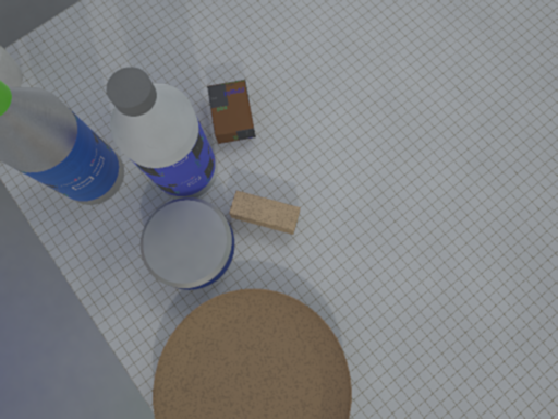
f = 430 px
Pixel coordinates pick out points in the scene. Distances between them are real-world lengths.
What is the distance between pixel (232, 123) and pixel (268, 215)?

102 millimeters

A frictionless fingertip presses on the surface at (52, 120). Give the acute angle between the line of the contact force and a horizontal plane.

30°

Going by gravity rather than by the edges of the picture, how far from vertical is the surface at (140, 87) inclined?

90°

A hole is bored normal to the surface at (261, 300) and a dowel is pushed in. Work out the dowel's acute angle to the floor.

56°

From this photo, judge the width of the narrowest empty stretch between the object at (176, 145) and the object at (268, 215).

29 millimeters

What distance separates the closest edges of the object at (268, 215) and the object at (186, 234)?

5 millimeters

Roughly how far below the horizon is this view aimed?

76°

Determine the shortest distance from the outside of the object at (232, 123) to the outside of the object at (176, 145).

10 millimeters

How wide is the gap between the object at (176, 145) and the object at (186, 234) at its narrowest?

6 millimeters

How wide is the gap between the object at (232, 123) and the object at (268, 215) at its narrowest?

59 millimeters

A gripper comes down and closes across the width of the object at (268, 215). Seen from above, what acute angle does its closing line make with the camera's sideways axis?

70°

